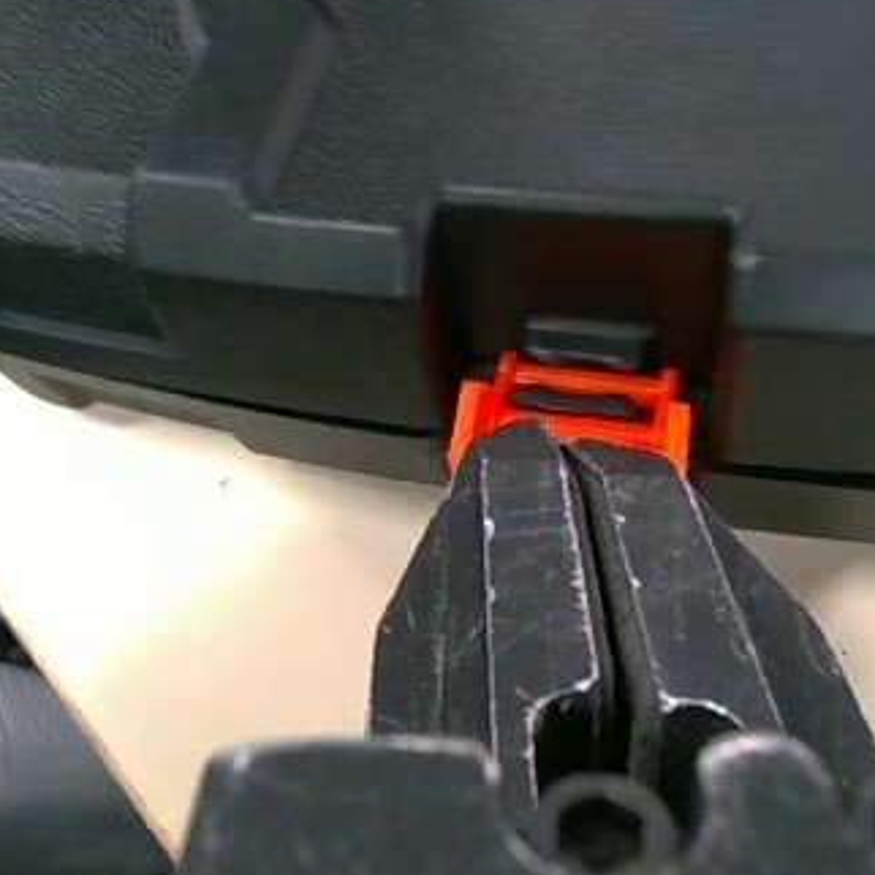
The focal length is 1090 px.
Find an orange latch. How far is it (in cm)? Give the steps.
Pixel: (618, 408)
Edges: (457, 411), (688, 411)
Apparent span = 688 - 457 = 231 px
Real span ≈ 2.8 cm
Distance = focal length × real span / apparent span = 1090 × 2.8 / 231 = 13.2 cm
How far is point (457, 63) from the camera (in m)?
0.14
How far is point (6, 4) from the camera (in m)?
0.16
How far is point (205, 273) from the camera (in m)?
0.13
